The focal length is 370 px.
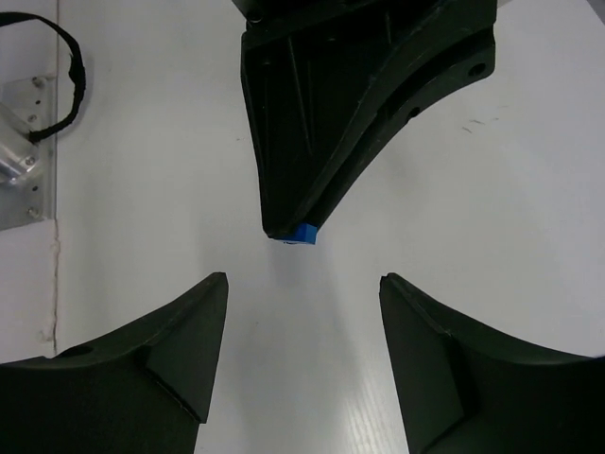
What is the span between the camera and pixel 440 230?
1.241 feet

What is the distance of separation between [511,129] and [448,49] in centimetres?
32.1

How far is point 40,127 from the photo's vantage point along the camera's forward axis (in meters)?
0.426

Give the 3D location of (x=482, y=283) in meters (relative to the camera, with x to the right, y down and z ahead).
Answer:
(0.167, 0.050, 0.357)

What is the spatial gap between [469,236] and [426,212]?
0.049 metres

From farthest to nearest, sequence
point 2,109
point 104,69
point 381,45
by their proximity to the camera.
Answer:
1. point 104,69
2. point 2,109
3. point 381,45

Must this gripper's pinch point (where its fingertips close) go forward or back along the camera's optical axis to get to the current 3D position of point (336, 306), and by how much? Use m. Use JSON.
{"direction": "forward", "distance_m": 0.204}

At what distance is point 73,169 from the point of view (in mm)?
416

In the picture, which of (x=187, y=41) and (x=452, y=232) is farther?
(x=187, y=41)

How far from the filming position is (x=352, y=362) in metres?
0.335

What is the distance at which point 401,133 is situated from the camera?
42.1 centimetres

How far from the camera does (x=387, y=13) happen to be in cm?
13.8

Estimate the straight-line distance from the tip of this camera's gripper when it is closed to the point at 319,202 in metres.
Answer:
0.036

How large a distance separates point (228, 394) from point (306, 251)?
15.0cm

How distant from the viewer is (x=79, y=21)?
19.78 inches

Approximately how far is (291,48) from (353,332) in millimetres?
261

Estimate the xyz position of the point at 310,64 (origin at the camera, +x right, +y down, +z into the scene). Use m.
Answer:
(0.000, -0.069, 0.154)

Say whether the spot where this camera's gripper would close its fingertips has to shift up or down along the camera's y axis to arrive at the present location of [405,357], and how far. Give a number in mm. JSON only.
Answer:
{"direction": "down", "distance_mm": 18}

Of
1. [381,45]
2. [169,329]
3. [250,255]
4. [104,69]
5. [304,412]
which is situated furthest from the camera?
[104,69]

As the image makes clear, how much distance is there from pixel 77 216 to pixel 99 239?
4.1 cm

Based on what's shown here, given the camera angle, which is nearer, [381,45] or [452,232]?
[381,45]

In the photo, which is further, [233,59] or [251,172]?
[233,59]

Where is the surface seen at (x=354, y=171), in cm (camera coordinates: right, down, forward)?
(2.0, -2.6, 16.4)

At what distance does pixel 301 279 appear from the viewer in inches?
14.33

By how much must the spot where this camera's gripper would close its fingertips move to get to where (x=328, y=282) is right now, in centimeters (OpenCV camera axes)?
(2.1, 2.8, 21.3)

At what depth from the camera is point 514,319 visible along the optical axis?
1.129 feet

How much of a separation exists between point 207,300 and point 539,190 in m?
0.392
